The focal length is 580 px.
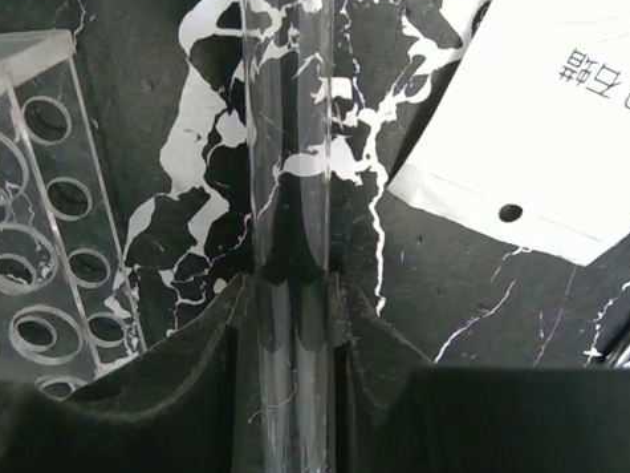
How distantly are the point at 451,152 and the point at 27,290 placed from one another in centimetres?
11.2

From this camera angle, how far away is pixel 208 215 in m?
0.142

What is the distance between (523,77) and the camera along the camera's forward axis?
0.400 ft

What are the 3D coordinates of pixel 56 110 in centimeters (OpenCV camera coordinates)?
(-5.8, -2.8, 12.8)

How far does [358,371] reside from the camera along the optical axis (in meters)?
0.081

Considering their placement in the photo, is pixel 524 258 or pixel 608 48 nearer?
pixel 608 48

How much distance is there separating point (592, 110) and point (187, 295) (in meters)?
0.109

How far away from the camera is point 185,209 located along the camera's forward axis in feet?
0.464

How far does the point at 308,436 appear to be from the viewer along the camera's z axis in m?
0.171

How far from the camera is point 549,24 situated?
4.62 inches

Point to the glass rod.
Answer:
(292,93)

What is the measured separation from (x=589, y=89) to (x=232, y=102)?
7.9cm

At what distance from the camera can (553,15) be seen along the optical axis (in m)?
0.117

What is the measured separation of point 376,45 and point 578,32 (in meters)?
0.043

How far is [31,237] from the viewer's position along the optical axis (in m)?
0.142

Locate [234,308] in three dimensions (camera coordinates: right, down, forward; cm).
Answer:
(-1.6, 1.4, 11.3)
